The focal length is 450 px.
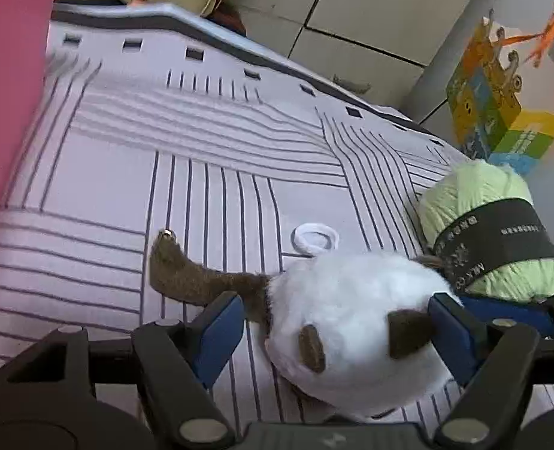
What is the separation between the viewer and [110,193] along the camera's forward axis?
221 mm

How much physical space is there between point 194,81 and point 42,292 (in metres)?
0.21

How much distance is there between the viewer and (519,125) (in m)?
0.60

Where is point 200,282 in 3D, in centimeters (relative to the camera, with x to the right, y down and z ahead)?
(-3.5, 2.6, 20.4)

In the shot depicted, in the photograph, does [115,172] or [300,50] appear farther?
[300,50]

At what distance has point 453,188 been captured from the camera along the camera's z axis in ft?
0.87

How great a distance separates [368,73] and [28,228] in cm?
96.7

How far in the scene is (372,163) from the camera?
0.34 m

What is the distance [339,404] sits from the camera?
0.17 meters

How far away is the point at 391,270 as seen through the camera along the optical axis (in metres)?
0.16

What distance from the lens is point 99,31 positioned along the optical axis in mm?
334

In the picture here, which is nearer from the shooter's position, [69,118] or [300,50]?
[69,118]

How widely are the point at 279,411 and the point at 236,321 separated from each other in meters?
0.07

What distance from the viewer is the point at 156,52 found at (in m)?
0.33

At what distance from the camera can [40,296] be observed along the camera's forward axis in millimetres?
172

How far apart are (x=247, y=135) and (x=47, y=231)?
0.15 metres

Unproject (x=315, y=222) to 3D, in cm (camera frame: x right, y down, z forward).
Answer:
(2.2, -0.1, 26.2)

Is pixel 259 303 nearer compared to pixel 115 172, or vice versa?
pixel 259 303

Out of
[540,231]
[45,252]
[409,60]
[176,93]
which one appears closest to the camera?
[45,252]

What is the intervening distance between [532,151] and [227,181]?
1.949 feet

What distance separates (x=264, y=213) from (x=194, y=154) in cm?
5.9

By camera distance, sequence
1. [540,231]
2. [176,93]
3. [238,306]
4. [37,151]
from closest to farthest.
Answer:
[238,306], [37,151], [540,231], [176,93]

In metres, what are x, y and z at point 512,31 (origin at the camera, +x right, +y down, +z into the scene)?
(0.425, -0.353, 0.679)
